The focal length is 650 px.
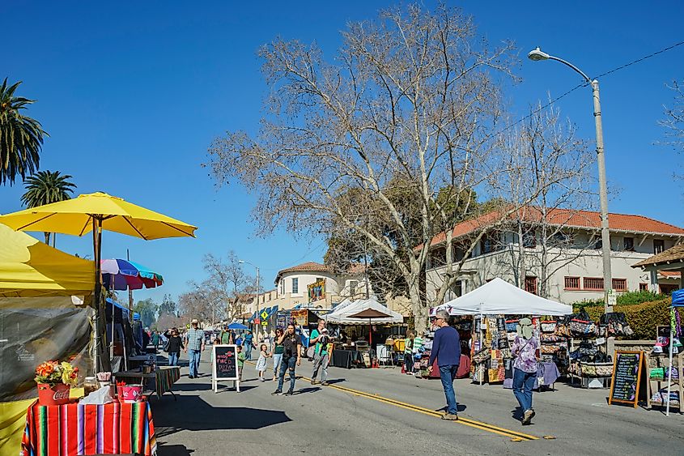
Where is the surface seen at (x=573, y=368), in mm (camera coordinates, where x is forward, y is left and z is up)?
(18547, -6625, -4008)

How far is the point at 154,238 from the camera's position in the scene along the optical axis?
11703 millimetres

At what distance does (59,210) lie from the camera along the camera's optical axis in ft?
29.2

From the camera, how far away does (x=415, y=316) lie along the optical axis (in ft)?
99.7

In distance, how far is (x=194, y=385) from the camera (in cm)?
1980

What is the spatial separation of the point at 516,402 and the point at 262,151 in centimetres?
1805

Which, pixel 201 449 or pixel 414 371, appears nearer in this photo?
pixel 201 449

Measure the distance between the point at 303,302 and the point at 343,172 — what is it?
4687 centimetres

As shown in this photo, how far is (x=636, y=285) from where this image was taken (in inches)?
1766

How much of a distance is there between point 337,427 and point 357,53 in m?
19.5

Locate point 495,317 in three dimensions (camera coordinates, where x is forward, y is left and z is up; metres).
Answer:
(20.42, -4.85, -2.81)

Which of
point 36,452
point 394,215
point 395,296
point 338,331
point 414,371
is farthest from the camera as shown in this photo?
point 395,296

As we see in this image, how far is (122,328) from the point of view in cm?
1770

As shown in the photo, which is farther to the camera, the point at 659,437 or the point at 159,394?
the point at 159,394

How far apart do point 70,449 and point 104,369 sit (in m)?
2.15

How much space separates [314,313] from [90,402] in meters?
35.5

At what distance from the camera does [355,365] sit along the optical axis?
1132 inches

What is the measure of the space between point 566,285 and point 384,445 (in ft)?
122

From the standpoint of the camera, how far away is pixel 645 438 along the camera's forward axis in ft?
32.2

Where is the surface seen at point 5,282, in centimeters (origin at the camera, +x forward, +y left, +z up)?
(821, 427, -69)

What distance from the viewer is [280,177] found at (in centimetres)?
2941

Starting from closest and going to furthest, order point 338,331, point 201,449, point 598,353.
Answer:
point 201,449 → point 598,353 → point 338,331

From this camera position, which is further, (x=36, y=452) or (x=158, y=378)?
(x=158, y=378)
